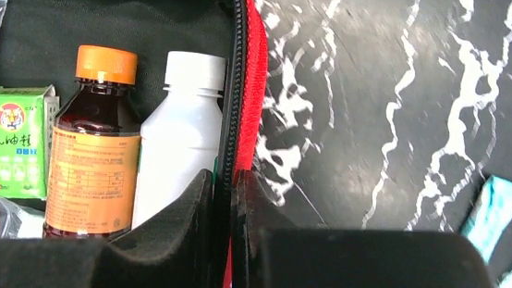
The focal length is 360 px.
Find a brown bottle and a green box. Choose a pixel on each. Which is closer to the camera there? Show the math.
Brown bottle: at (94, 151), depth ≈ 16.5 cm
Green box: at (18, 114), depth ≈ 18.9 cm
Comparison: 16.5 < 18.9
Closer: brown bottle
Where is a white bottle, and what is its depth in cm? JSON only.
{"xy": [181, 131], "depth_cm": 16.5}
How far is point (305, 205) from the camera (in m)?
0.23
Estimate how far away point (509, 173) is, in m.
0.21
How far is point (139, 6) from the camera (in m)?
0.20
